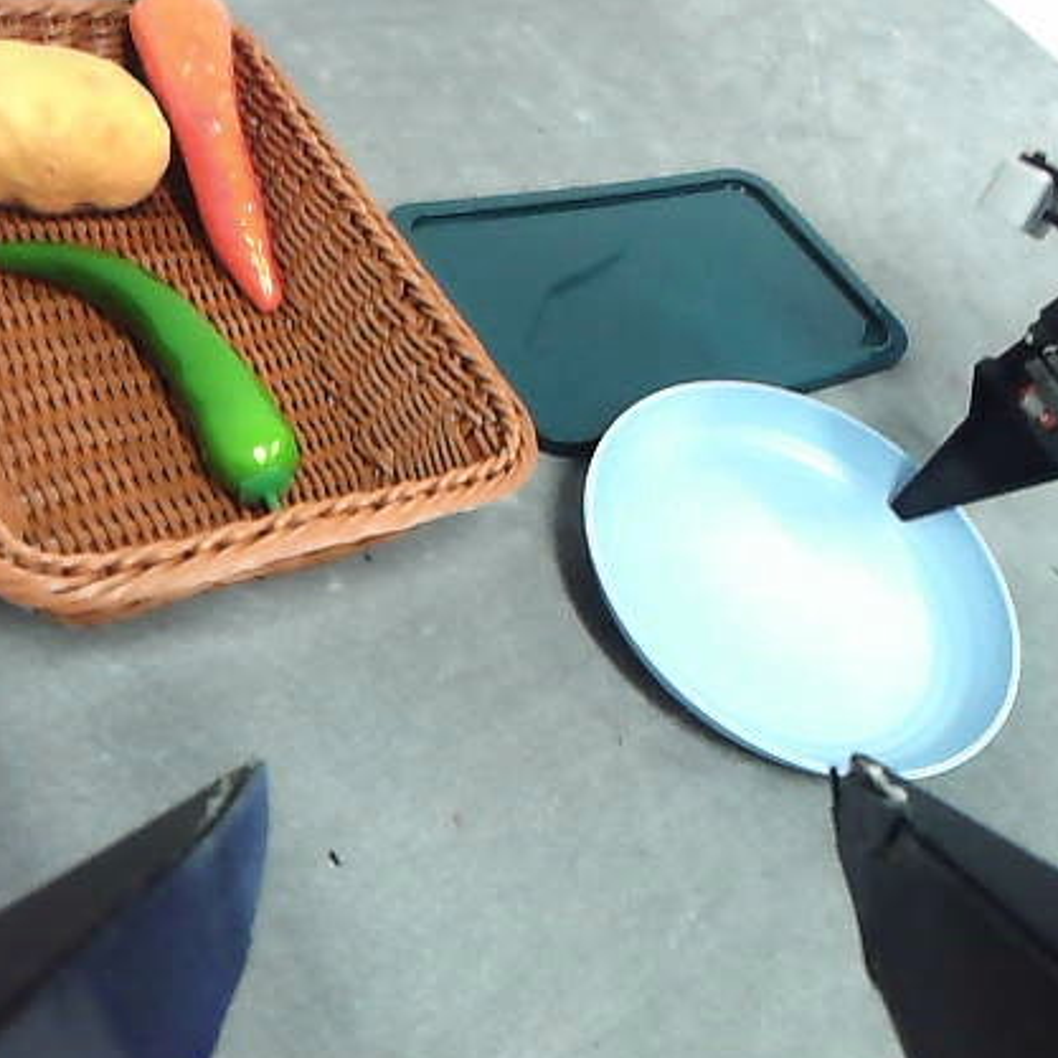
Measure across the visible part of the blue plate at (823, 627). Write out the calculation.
True size ≈ 19.8 cm
Edge pixels: (626, 411), (968, 754)
Size in pixels = √((968 − 626)² + (754 − 411)²) = 484 px
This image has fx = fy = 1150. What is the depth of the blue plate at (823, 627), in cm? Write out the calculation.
Distance = focal length × true size / size in pixels = 1150 × 19.8 / 484 = 47.0 cm
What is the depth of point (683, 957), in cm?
38.2
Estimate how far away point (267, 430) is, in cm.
40.0
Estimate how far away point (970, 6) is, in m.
1.016
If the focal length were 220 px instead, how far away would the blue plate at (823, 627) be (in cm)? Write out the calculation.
Distance = focal length × true size / size in pixels = 220 × 19.8 / 484 = 9.0 cm
